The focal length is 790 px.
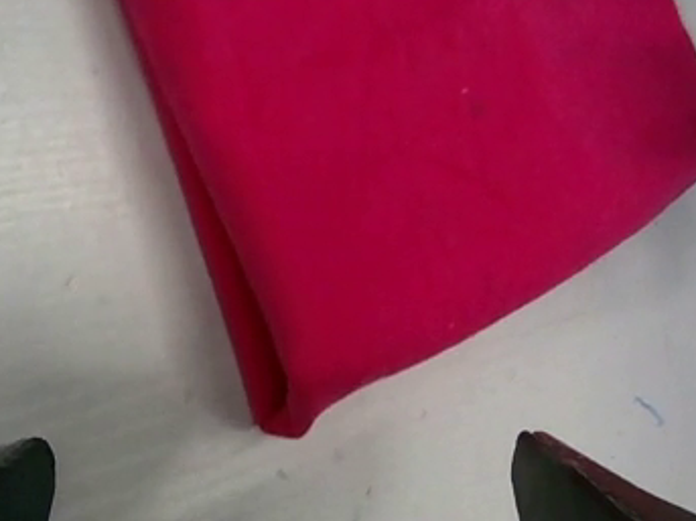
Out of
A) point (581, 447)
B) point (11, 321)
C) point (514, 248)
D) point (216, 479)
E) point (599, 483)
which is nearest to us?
point (599, 483)

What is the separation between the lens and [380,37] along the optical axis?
196 mm

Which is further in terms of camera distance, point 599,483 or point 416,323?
point 416,323

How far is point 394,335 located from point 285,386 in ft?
0.095

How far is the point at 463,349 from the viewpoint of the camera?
236 millimetres

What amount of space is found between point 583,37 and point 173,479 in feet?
0.603

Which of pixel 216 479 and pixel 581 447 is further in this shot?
pixel 581 447

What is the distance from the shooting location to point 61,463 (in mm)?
150

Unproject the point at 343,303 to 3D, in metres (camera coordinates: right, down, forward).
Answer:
(-0.001, 0.010, 0.176)

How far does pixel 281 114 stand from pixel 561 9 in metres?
0.117

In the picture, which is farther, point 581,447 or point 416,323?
point 581,447

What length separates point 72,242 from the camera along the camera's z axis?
157 millimetres

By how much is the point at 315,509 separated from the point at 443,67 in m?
0.117

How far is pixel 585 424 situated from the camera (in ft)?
0.913

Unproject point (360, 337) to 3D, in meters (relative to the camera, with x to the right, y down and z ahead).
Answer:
(0.003, 0.018, 0.178)

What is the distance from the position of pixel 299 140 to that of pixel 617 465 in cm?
19.1

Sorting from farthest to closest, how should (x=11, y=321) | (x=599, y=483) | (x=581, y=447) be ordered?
(x=581, y=447), (x=11, y=321), (x=599, y=483)

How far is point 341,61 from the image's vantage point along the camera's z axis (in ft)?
0.612

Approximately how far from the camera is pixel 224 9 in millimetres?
168

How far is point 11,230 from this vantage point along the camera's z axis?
0.488ft

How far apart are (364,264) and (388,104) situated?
4.1 centimetres

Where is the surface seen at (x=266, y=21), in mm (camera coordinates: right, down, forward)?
(-18, -52, 175)

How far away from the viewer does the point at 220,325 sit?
0.587 feet
